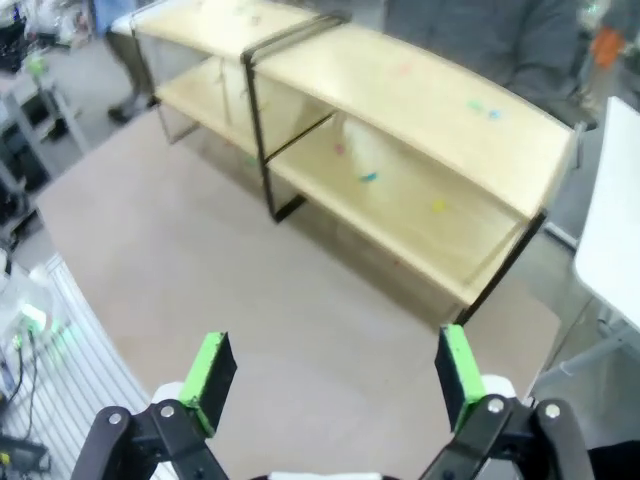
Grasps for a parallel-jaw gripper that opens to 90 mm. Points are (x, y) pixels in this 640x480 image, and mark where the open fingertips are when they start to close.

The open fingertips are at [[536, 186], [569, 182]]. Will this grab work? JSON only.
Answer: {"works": false, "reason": "slips"}

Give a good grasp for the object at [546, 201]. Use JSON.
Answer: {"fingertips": [[540, 177], [565, 194]]}

